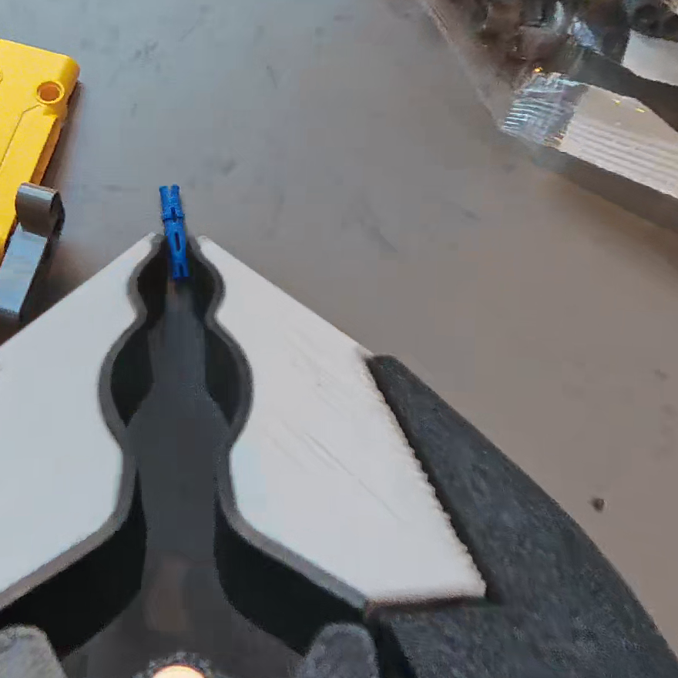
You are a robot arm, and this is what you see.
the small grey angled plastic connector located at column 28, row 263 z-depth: 12.4cm
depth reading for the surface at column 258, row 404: 8.9cm
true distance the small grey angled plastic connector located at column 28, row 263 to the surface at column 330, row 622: 9.8cm
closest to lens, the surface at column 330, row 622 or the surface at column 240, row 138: The surface at column 330, row 622
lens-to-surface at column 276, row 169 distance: 15.9cm
